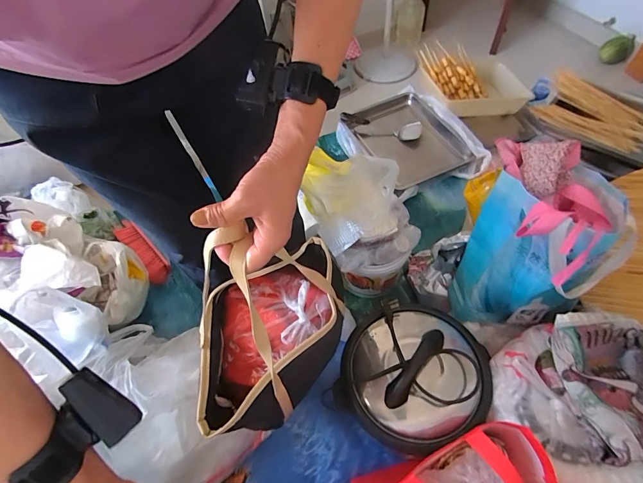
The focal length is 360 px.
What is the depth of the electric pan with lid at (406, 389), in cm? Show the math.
Endpoints: (338, 380), (492, 379)
Actual size ≈ 30.3 cm
Size in pixels = √((492 - 338)² + (380 - 379)²) = 154 px
Distance = focal length · actual size / size in pixels = 360 · 30.3 / 154 = 70.8 cm
